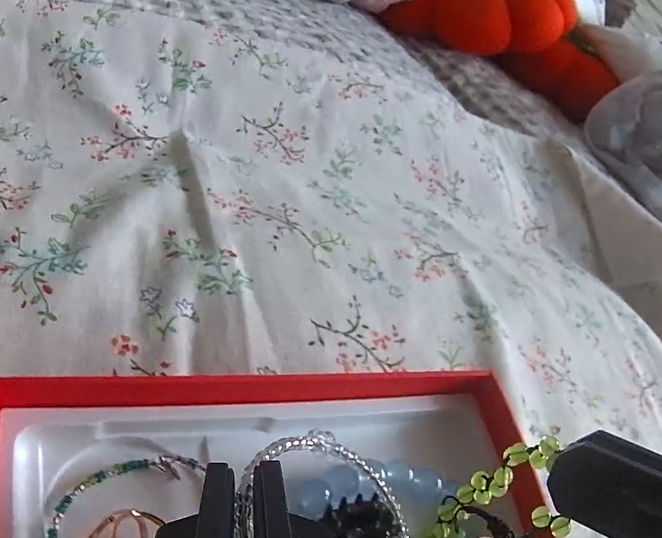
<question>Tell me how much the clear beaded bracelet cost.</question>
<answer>I can't tell what the bracelet cost from a photo.</answer>
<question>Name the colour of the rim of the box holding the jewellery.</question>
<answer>The rim of the box is red.</answer>
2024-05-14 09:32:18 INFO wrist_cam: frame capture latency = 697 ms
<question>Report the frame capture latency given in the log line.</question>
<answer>The frame capture latency is 697 ms.</answer>
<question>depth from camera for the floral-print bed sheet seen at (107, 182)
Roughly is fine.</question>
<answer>277 mm</answer>
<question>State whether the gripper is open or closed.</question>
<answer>The gripper looks nearly closed, with only a narrow gap between its two black fingers.</answer>
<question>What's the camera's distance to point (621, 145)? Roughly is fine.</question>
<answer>647 mm</answer>
